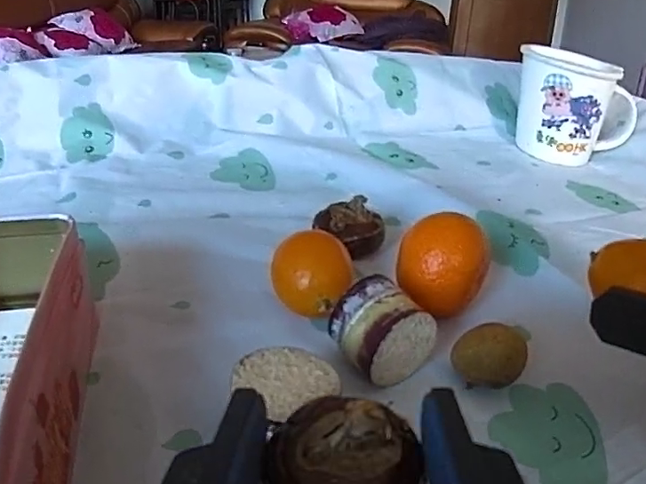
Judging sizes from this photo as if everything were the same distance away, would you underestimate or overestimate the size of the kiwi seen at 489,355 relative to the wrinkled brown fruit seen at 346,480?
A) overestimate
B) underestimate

B) underestimate

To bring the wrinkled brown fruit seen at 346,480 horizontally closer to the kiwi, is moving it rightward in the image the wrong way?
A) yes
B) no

B) no

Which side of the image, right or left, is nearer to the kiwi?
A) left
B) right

B) right

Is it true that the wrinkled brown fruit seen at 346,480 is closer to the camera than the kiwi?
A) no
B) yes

B) yes

